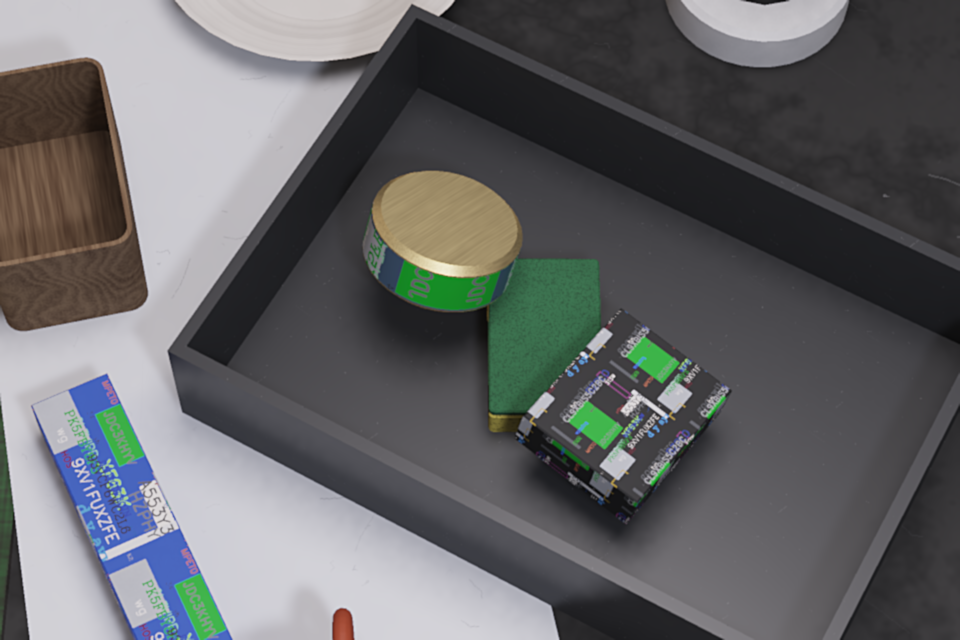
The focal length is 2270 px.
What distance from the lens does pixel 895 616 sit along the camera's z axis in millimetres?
1220

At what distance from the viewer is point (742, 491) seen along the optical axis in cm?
125.0

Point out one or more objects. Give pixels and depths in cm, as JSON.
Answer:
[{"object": "box", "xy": [622, 415], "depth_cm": 121.0}, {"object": "sponge", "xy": [538, 332], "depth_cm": 126.4}]

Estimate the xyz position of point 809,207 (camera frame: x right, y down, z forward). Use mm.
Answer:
(183, -62, 1260)

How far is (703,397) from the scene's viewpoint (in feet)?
4.017

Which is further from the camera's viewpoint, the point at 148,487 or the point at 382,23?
the point at 382,23

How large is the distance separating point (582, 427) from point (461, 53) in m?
0.249

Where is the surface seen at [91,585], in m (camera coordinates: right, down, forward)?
(-0.209, 0.143, 1.223)

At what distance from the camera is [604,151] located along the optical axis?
132.3cm

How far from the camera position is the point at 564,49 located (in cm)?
139.2

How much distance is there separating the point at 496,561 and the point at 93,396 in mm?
237

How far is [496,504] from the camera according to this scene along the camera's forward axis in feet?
4.083

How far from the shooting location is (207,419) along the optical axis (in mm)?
1260

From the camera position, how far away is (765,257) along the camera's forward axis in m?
1.320

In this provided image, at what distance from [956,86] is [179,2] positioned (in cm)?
47.5

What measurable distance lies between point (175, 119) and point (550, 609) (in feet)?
1.253

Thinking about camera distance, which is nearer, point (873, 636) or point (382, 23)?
point (873, 636)

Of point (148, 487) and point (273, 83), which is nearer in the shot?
point (148, 487)
